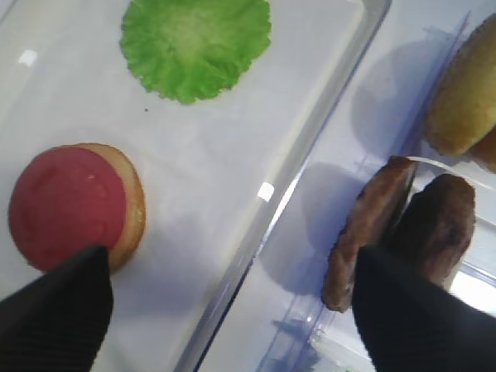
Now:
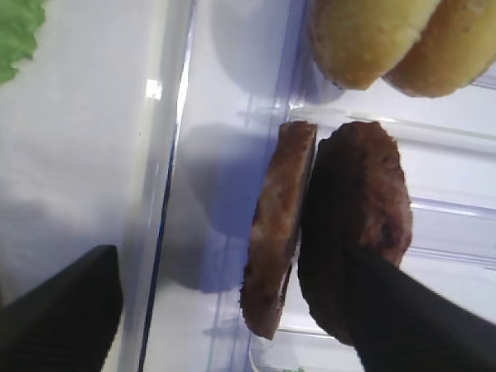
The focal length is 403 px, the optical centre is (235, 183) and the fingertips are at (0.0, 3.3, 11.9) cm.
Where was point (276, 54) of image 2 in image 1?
[395, 131]
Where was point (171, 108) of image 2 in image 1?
[309, 139]
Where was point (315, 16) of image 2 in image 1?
[433, 98]
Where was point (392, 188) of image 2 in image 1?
[463, 207]
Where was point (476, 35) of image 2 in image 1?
out of view
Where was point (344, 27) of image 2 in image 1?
[453, 102]
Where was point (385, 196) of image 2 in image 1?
[456, 211]
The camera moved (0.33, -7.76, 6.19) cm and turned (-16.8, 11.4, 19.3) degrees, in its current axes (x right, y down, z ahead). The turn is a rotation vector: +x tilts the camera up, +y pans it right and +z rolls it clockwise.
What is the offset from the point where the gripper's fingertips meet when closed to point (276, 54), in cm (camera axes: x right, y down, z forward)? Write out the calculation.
Match in image 1: (395, 131)
Lens distortion: small
Without the rotation = (395, 131) rotated by (16.8, -11.4, -19.3) degrees = (273, -30)
Disparity in y = -30 - 54 = -84 px
Pixels from centre = -30 - 183 = -213 px
Depth = (focal length × move down - pixels from centre × move ahead) / disparity = (403 × (-7.76) - (-213) × 6.19) / (-84) = (-3127.28 - (-1318.47)) / (-84) = -1808.81 / (-84) = 21.5 cm
Right of the camera = (x - centre x) × depth / focal length = (276 - 235) × 21.5 / 403 = 2.2 cm
Down from the camera = (y - centre y) × depth / focal length = (54 - 183) × 21.5 / 403 = -6.9 cm
From the fingertips = (right, down, depth) - fingertips = (2.2, -6.9, 21.5) - (0.0, 3.3, 11.9) = (2.2, -10.2, 9.6) cm
Would the fingertips close on that exact spot? no
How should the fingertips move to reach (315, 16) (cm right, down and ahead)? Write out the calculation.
Match in image 1: (433, 98)
Lens distortion: small
Without the rotation = (433, 98) rotated by (16.8, -11.4, -19.3) degrees = (300, -79)
Disparity in y = -79 - 16 = -95 px
Pixels from centre = -79 - 183 = -262 px
Depth = (focal length × move down - pixels from centre × move ahead) / disparity = (403 × (-7.76) - (-262) × 6.19) / (-95) = (-3127.28 - (-1621.78)) / (-95) = -1505.5 / (-95) = 15.8 cm
Right of the camera = (x - centre x) × depth / focal length = (315 - 235) × 15.8 / 403 = 3.1 cm
Down from the camera = (y - centre y) × depth / focal length = (16 - 183) × 15.8 / 403 = -6.5 cm
From the fingertips = (right, down, depth) - fingertips = (3.1, -6.5, 15.8) - (0.0, 3.3, 11.9) = (3.1, -9.8, 3.9) cm
Would the fingertips close on that exact spot? no
